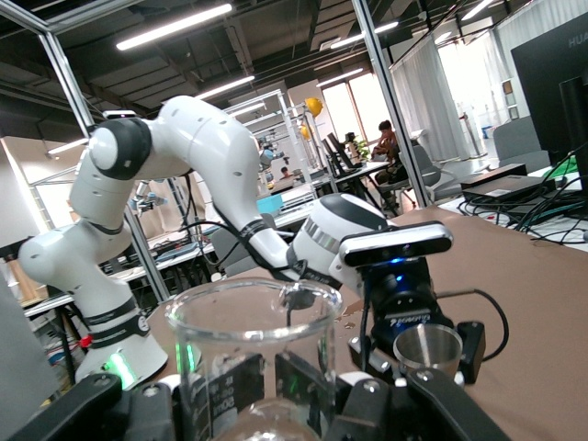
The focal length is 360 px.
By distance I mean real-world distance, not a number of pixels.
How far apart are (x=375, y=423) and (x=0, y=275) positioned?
1913 millimetres

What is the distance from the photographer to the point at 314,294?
12.4cm

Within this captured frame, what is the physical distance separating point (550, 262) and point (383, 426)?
0.782m

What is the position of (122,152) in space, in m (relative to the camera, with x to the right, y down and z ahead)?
(-0.277, -0.110, 0.564)

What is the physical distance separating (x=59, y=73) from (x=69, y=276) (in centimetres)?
102.4

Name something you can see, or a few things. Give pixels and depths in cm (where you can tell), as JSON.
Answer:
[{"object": "beaker", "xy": [253, 341]}, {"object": "steel cup", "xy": [427, 347], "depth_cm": 30.3}]

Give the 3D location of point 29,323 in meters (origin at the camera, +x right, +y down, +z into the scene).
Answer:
(-1.191, 0.456, 1.575)

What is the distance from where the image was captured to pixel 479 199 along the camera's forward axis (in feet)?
3.939

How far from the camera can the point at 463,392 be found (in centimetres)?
9.3

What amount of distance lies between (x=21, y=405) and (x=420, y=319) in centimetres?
174.4

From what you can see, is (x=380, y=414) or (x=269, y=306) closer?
(x=380, y=414)

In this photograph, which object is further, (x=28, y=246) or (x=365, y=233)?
(x=28, y=246)

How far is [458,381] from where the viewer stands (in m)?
0.290

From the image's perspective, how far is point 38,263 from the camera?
2.223 ft

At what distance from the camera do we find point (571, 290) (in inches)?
23.35

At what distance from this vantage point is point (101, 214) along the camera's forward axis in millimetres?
699

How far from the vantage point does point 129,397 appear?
0.107 meters
